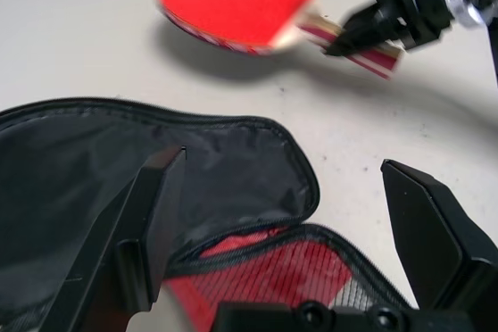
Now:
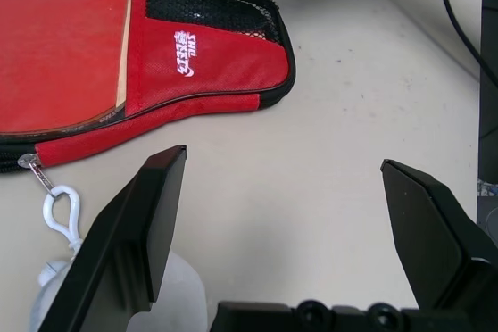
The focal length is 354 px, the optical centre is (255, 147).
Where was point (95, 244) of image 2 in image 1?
on the gripper
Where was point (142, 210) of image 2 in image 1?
on the gripper
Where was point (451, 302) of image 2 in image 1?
on the gripper
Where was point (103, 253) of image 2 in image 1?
on the gripper
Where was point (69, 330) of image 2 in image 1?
on the gripper
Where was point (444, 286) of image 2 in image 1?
on the gripper
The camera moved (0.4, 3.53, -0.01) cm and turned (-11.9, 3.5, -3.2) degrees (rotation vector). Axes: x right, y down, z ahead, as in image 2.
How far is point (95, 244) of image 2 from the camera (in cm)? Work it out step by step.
In image 1: it moves with the camera, so can't triangulate
Depth ~ 7.6 cm
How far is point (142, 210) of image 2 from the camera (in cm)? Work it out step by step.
In image 1: it moves with the camera, so can't triangulate
Depth ~ 8.6 cm
